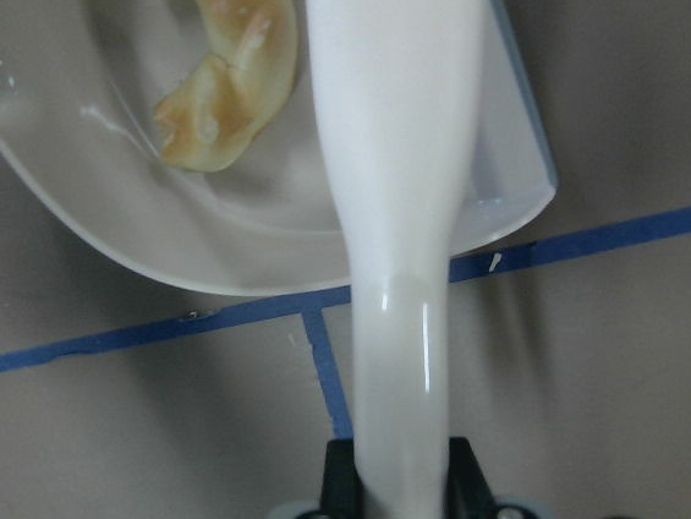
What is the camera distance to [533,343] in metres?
0.232

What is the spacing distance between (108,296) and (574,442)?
0.730 ft

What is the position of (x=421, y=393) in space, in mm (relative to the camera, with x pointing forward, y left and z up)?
(128, -17, -30)

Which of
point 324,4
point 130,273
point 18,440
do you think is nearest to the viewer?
point 324,4

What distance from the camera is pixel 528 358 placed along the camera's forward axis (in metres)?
0.234

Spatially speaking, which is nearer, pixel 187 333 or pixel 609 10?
pixel 609 10

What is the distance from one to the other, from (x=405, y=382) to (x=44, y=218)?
218 mm

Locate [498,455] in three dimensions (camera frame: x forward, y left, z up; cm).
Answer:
(24.8, -6.7, -8.7)

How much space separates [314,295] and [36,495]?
0.681ft

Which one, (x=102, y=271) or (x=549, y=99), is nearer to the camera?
(x=549, y=99)

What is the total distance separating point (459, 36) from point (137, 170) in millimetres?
168

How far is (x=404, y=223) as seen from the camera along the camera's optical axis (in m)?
0.123

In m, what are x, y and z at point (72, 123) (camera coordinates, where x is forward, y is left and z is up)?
(0.227, 0.108, 0.054)

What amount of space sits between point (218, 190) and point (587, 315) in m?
0.162

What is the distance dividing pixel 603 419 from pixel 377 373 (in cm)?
15.0

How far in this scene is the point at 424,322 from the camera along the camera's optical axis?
0.128 metres

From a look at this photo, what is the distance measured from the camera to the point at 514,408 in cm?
24.1

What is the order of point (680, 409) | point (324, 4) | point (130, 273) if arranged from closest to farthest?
point (324, 4), point (680, 409), point (130, 273)

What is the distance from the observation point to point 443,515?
133 mm

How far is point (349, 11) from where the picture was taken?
4.60 inches

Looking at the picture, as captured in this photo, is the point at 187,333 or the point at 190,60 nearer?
the point at 190,60

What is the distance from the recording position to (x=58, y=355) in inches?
11.38

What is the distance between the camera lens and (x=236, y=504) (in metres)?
0.287
